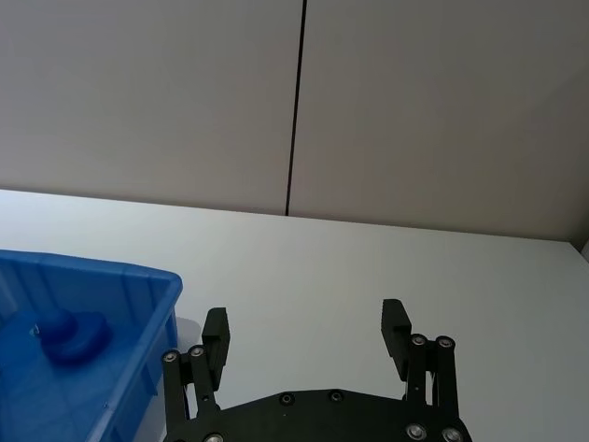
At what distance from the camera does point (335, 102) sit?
0.438 m

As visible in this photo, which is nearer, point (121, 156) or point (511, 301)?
point (511, 301)

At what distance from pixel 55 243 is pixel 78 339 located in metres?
0.186

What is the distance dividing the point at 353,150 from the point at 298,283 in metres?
0.184

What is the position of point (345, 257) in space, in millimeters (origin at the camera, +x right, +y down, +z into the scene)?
(65, 46, 462)

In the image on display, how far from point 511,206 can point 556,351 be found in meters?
0.204

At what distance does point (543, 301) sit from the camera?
0.423 meters

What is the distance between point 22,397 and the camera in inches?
11.24

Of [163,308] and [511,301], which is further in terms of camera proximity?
[511,301]

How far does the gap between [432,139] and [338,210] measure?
15.6 cm

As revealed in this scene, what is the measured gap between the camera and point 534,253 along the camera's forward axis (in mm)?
492

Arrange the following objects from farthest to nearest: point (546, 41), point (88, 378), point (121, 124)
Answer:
point (121, 124) → point (546, 41) → point (88, 378)

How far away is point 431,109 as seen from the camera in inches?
17.07

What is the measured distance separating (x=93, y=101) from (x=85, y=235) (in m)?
0.169

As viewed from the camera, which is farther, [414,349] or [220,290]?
[220,290]

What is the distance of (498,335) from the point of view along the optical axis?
0.381 m

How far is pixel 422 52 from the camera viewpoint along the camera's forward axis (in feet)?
1.311

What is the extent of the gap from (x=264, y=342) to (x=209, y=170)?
25.4 cm

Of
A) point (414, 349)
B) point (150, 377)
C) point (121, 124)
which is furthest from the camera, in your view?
point (121, 124)

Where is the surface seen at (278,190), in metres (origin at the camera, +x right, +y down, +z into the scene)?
(-0.022, -0.043, 0.512)

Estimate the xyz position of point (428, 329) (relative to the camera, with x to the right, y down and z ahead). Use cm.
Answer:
(14.0, 11.3, 38.1)

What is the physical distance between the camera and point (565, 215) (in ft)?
1.647

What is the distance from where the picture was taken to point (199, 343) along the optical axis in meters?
0.345
